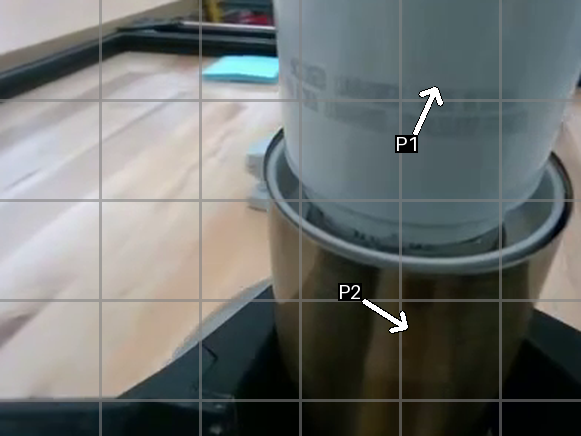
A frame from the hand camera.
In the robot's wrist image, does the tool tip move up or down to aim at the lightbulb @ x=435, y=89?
up
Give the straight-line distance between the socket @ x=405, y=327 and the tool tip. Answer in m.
0.049 metres
